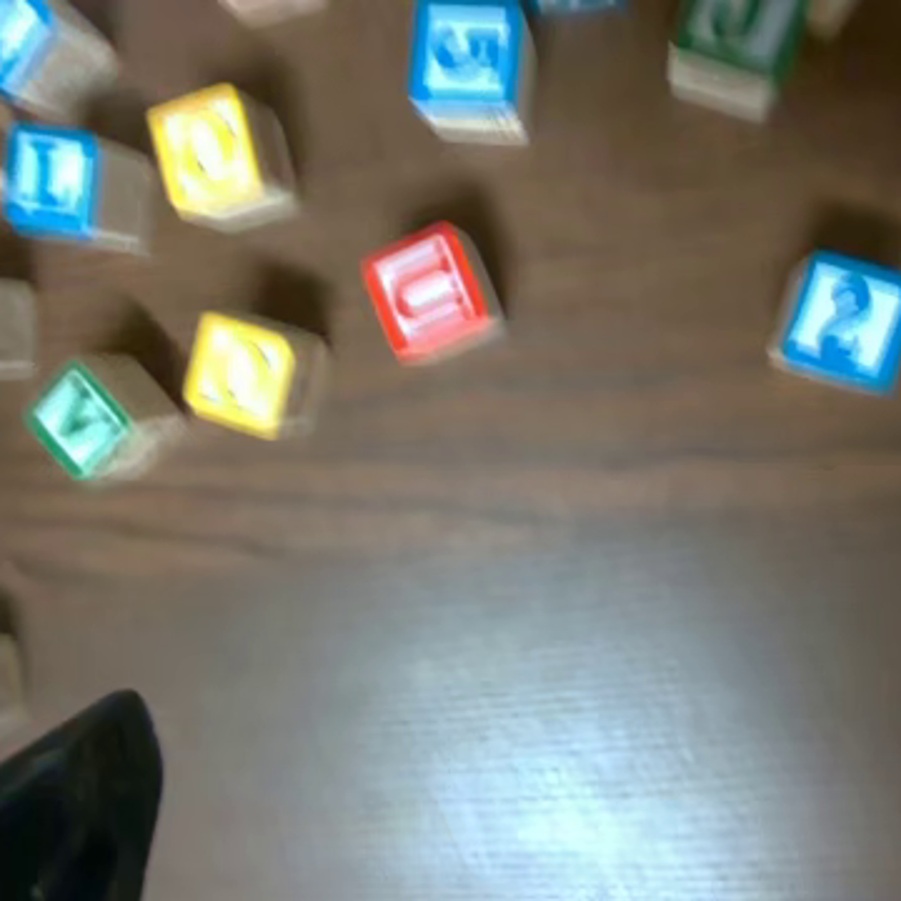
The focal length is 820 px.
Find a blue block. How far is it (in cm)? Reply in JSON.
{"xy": [859, 301], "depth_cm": 21.6}
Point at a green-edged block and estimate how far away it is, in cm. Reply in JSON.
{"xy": [81, 424], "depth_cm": 25.9}
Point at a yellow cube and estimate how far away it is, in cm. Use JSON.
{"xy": [213, 128], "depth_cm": 24.0}
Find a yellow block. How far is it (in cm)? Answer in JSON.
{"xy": [244, 359], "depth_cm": 24.7}
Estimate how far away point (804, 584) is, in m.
0.257
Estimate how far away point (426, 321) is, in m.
0.236
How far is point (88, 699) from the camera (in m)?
0.305
